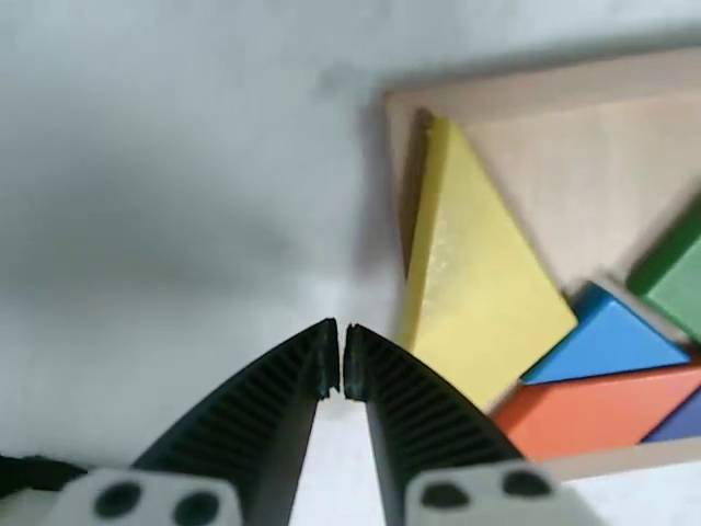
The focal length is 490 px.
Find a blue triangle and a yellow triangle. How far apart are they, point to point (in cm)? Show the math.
Blue triangle: at (606, 340), depth ≈ 13.4 cm
Yellow triangle: at (473, 287), depth ≈ 12.9 cm
Difference across the image ≈ 4.0 cm
Depth difference = 13.4 - 12.9 = 0.5 cm
Straight-line distance = √(difference across the image² + depth difference²) = √(4.0² + 0.5²) = 4.0 cm
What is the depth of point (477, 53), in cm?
11.5
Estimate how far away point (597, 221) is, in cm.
12.9
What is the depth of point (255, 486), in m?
0.078
